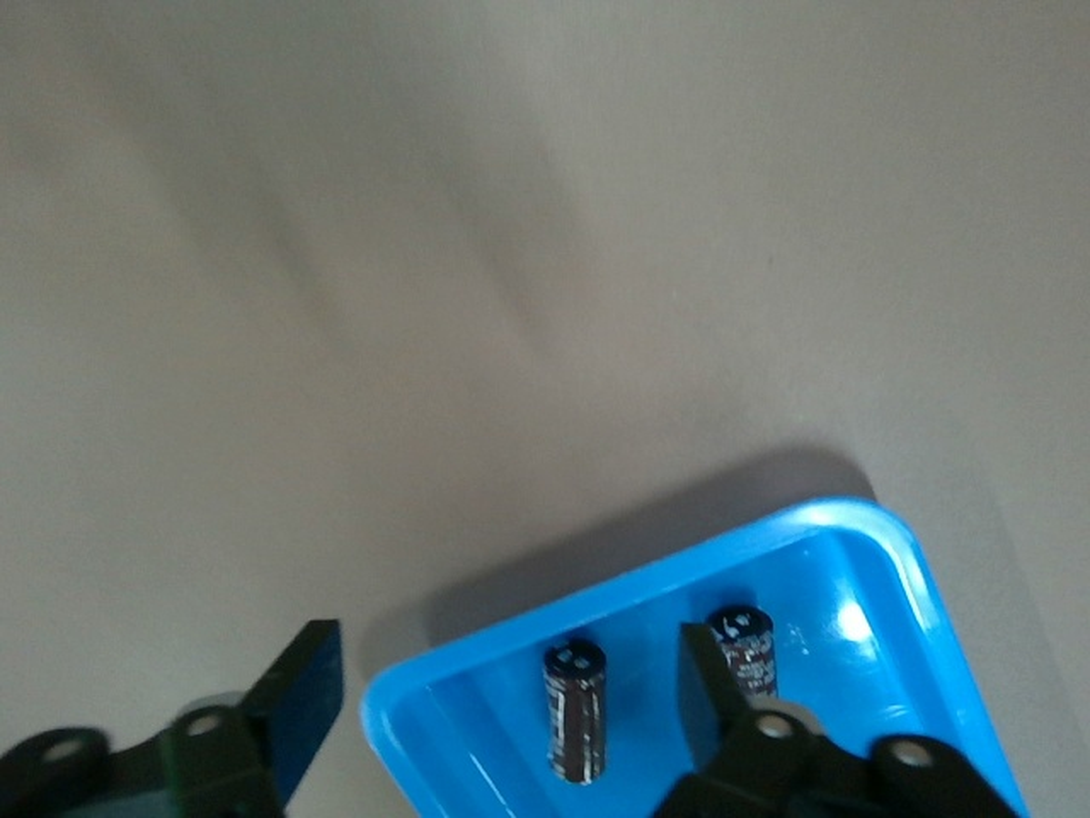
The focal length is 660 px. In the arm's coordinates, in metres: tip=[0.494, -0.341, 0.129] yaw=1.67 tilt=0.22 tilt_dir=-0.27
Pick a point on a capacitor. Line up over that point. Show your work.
Capacitor: at (573, 663)
Going straight down, the gripper lands at: (551, 465)
Error right in the picture: about 0.010 m
Error up in the picture: about -0.089 m
Picture right, in the arm's axes = (cos(yaw), sin(yaw)) = (cos(1.67), sin(1.67)) = (-0.099, 0.995)
Picture up, in the arm's axes = (-sin(yaw), cos(yaw)) = (-0.995, -0.099)
Move = error right * picture right + error up * picture up = 0.010 * (-0.099, 0.995) + (-0.089) * (-0.995, -0.099) = (0.088, 0.019) m
Target = tip + move = (0.494, -0.341) + (0.088, 0.019) = (0.582, -0.322) m
Distance to move = sqrt(0.088^2 + 0.019^2) = 0.090 m
Lined up before the move (within 0.02 m)? 0.090 >= 0.02, so no
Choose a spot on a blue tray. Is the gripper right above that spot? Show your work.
Blue tray: at (869, 655)
Going straight down, the gripper lands at: (551, 465)
Error right in the picture: about 0.149 m
Error up in the picture: about -0.094 m
Picture right, in the arm's axes = (cos(yaw), sin(yaw)) = (cos(1.67), sin(1.67)) = (-0.099, 0.995)
Picture up, in the arm's axes = (-sin(yaw), cos(yaw)) = (-0.995, -0.099)
Move = error right * picture right + error up * picture up = 0.149 * (-0.099, 0.995) + (-0.094) * (-0.995, -0.099) = (0.079, 0.158) m
Target = tip + move = (0.494, -0.341) + (0.079, 0.158) = (0.573, -0.183) m
Distance to move = sqrt(0.079^2 + 0.158^2) = 0.177 m
Lined up (within 0.02 m)? 0.177 >= 0.02, so no
